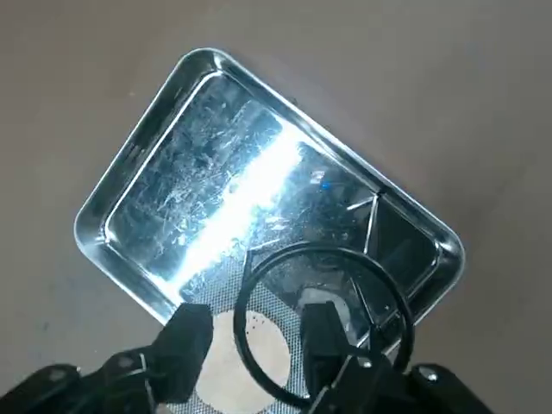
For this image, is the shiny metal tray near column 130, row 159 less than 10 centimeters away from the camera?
nope
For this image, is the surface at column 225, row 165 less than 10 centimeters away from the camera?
nope
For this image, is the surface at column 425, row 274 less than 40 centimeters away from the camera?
yep
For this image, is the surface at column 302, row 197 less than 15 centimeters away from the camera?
nope
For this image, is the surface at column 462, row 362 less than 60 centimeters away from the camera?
yep
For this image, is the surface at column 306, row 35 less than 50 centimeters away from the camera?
yep
